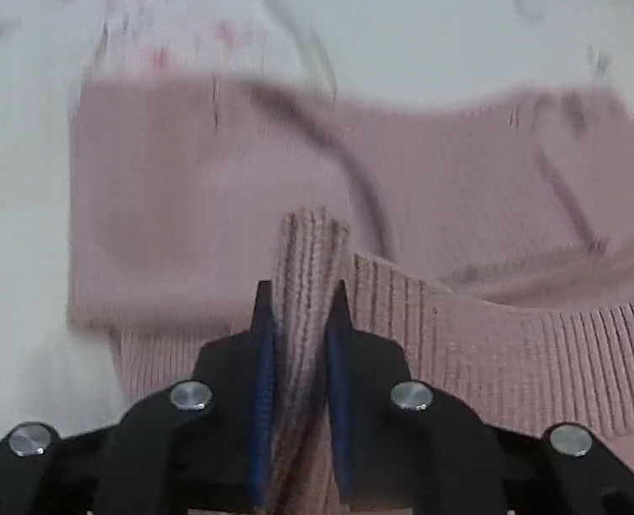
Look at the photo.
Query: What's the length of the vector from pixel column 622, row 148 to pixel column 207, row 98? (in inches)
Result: about 14.3in
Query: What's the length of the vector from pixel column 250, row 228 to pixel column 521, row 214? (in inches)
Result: about 7.5in
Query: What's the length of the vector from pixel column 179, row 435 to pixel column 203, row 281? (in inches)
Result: about 7.8in
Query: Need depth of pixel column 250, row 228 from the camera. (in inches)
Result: about 11.5in
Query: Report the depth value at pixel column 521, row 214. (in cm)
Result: about 34.8cm
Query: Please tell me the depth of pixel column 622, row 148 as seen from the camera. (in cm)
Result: about 40.9cm
